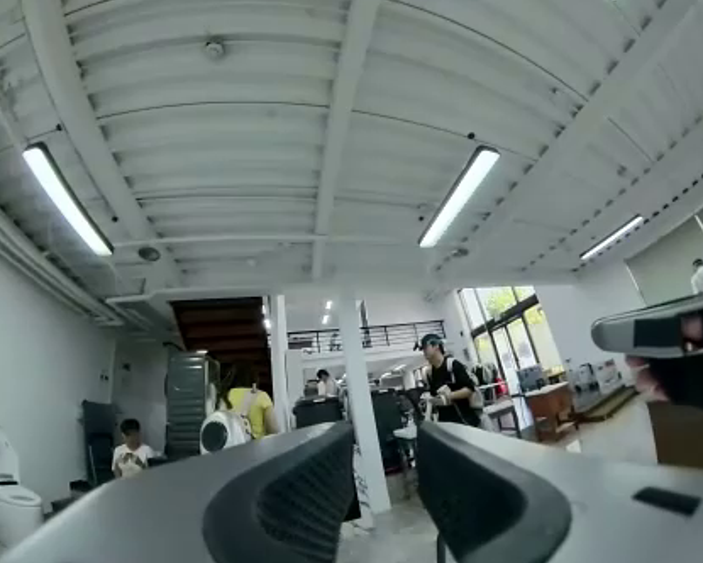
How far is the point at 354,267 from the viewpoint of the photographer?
3.476 metres

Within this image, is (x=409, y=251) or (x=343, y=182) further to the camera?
(x=409, y=251)

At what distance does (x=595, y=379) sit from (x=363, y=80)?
245.24 inches

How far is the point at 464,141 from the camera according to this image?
1.836 meters

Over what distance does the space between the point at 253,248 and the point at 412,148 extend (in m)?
1.942

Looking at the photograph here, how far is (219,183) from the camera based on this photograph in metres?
1.970

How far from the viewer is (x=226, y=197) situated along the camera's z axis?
2.113 metres

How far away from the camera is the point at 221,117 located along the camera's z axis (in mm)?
1486

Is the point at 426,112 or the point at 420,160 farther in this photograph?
the point at 420,160

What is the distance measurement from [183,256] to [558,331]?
6.547 metres

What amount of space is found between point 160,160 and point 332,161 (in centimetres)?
131.4

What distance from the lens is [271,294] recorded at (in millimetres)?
3232

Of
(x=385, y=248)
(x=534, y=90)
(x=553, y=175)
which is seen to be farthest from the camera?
(x=385, y=248)

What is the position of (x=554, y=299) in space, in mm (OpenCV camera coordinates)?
(4215, 330, 4366)

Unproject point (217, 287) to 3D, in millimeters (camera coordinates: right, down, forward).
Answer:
(-1606, 59, 2949)

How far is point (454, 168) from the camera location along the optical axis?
6.882 ft

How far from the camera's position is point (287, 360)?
4.131 metres

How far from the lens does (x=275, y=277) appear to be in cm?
314.4

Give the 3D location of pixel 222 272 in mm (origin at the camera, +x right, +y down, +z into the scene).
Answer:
(-1583, -124, 3040)

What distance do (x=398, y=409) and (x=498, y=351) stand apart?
3173mm

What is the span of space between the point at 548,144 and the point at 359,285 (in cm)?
268.0

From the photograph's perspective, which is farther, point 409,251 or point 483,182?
point 409,251

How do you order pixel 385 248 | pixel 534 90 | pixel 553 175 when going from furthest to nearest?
pixel 385 248 → pixel 553 175 → pixel 534 90
